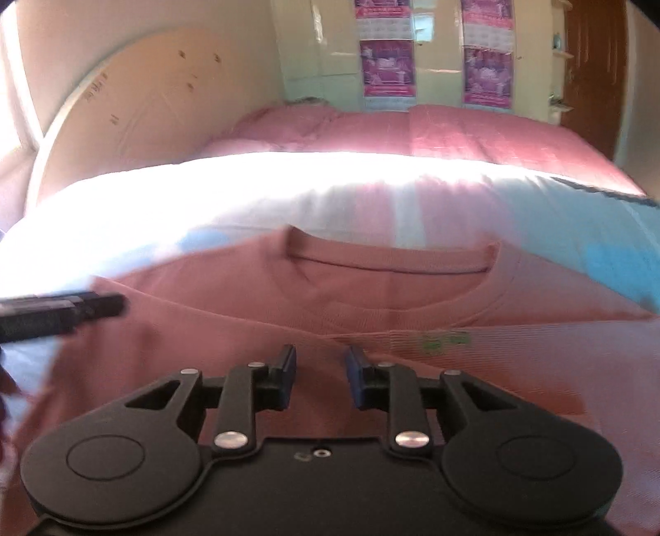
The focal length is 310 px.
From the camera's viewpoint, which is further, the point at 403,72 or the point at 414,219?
the point at 403,72

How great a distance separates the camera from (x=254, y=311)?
196mm

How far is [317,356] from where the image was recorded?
0.488 feet

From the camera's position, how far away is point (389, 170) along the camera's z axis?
0.330 metres

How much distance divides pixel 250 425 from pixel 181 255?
22.4 cm

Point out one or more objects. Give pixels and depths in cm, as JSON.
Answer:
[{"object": "cupboard doors", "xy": [330, 54], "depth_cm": 179.5}, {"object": "bed", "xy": [124, 194], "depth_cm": 39.0}]

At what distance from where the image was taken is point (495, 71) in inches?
63.11

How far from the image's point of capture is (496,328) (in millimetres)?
165

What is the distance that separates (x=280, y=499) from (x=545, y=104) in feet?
9.179

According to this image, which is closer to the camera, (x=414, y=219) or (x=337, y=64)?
(x=414, y=219)

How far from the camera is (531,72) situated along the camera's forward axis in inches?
59.07

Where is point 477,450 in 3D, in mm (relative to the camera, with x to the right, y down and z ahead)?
(32, 34, 50)

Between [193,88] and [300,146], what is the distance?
1.846 feet

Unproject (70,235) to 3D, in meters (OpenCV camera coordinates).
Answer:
(-0.368, -0.071, 0.331)

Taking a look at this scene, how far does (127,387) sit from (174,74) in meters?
1.267

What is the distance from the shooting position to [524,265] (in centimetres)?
19.9

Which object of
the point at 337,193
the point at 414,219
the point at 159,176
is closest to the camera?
the point at 414,219

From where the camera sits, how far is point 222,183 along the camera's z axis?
353 millimetres
